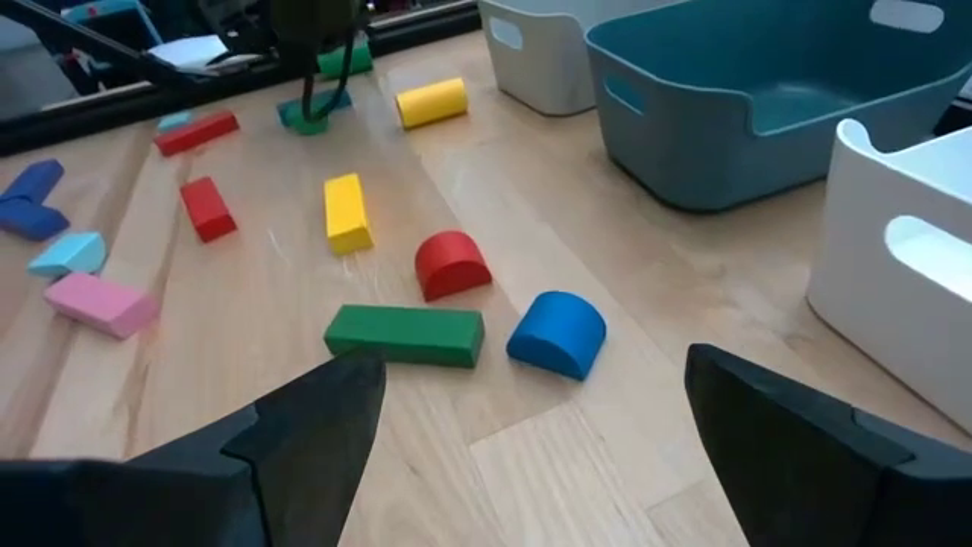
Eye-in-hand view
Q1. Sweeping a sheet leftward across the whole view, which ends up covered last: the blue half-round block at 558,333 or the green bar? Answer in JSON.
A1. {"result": "the green bar"}

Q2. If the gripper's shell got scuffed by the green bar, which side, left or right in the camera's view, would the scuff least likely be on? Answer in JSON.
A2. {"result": "right"}

